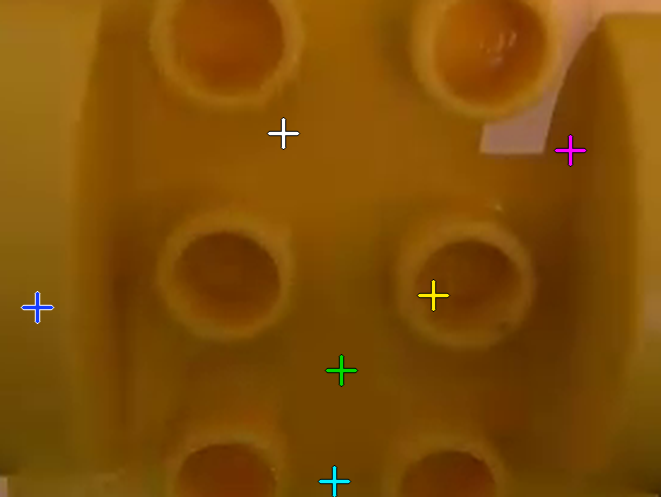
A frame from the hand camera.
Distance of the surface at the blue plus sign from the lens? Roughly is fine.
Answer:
Looks like 2 inches.
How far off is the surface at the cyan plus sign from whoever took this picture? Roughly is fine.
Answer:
Approximately 3 inches.
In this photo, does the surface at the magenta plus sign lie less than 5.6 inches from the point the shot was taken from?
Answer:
Yes
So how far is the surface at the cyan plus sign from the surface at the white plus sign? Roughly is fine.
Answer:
Best guess: 1 inch.
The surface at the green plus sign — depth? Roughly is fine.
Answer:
It's about 3 inches away.
